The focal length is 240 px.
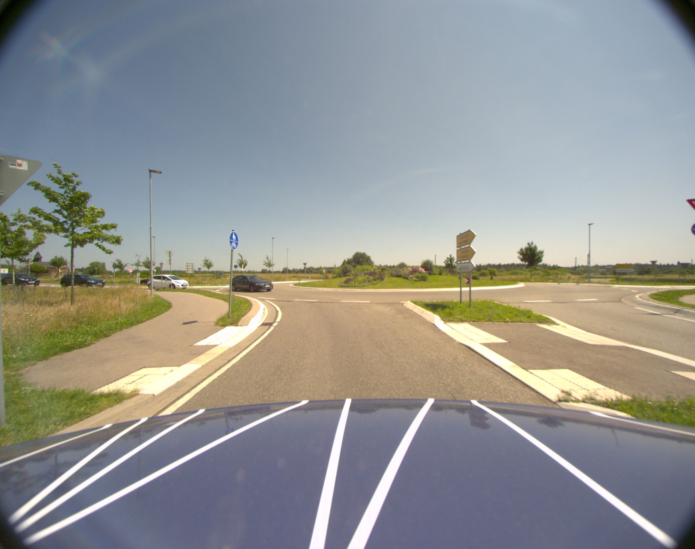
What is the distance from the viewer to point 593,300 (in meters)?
12.8

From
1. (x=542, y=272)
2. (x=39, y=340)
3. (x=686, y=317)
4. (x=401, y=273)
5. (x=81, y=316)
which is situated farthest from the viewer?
(x=542, y=272)

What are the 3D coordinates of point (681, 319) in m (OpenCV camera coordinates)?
(10.77, 1.37, 7.89)

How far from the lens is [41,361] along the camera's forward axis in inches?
186

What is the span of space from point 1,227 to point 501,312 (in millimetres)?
31497

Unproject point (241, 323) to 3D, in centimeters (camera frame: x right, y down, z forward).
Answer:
(-325, 140, 739)

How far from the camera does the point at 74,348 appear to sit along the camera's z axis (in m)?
5.42

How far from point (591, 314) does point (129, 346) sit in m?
14.4

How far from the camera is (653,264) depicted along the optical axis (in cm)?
2915

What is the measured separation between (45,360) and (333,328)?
603 centimetres

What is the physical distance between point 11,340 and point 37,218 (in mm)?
8012

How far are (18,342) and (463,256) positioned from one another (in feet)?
38.7

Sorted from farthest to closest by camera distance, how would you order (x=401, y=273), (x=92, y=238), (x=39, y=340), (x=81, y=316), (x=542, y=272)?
(x=542, y=272) → (x=401, y=273) → (x=92, y=238) → (x=81, y=316) → (x=39, y=340)

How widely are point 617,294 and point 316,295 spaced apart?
19394 mm

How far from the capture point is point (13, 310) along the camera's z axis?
28.6ft

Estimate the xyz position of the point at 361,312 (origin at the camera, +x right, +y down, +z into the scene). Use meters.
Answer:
(0.53, 1.41, 9.92)

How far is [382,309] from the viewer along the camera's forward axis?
10.4 metres

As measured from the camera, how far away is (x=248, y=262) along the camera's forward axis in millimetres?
67262

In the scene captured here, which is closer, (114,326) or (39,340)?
(39,340)

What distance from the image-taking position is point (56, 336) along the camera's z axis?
5.95 m

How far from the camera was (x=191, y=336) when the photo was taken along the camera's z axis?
6624mm

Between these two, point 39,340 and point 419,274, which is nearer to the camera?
point 39,340

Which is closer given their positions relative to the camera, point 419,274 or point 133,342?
point 133,342
